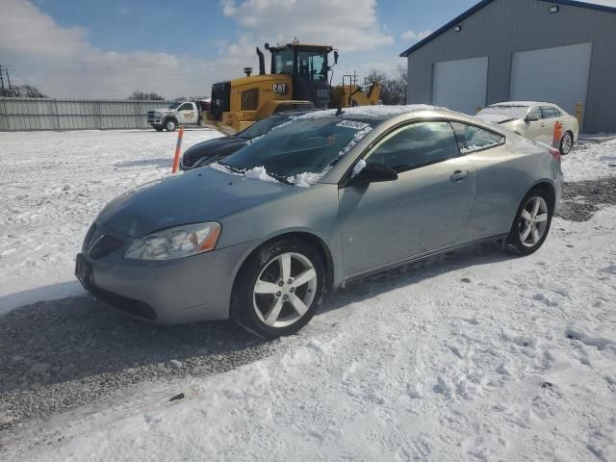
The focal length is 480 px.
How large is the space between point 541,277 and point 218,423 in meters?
3.13

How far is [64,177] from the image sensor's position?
1030cm

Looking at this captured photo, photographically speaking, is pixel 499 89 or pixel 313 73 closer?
pixel 313 73

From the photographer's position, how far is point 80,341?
3.27 m

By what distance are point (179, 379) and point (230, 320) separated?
708 mm

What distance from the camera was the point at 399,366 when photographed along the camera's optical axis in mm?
2902

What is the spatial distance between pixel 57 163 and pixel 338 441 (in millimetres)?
13230

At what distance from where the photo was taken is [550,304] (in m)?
3.66

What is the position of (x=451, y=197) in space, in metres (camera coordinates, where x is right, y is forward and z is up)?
(1.20, 4.03, 0.28)

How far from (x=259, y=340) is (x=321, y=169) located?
4.28ft

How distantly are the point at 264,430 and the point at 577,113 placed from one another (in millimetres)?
20543

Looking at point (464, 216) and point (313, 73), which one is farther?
point (313, 73)

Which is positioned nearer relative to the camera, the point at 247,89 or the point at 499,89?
the point at 247,89

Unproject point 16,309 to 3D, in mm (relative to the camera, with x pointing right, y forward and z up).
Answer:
(-2293, 3807, -618)

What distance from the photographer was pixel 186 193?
3.46m

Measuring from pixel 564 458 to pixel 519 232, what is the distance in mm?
2921

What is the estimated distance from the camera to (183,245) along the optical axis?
2.95 metres

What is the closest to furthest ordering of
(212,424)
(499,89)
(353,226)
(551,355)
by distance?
(212,424), (551,355), (353,226), (499,89)

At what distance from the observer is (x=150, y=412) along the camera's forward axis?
2553mm

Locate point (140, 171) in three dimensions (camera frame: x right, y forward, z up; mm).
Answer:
(-3701, 10648, 1304)

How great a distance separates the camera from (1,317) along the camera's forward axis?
367 centimetres

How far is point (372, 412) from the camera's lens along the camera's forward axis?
2486 millimetres

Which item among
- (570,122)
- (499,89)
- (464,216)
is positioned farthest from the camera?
(499,89)
